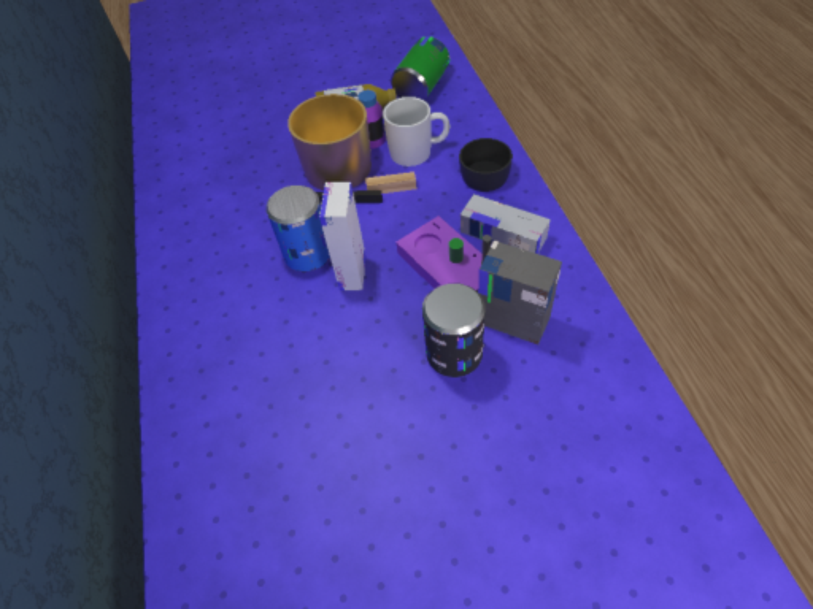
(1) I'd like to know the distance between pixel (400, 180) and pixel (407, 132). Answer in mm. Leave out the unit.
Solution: 74
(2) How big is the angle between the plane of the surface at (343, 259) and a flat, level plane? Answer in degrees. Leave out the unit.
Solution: 90
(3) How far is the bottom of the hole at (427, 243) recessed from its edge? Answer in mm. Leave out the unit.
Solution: 7
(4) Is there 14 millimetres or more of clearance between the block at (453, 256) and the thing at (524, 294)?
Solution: no
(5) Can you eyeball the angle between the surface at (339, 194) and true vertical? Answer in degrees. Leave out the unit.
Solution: 89
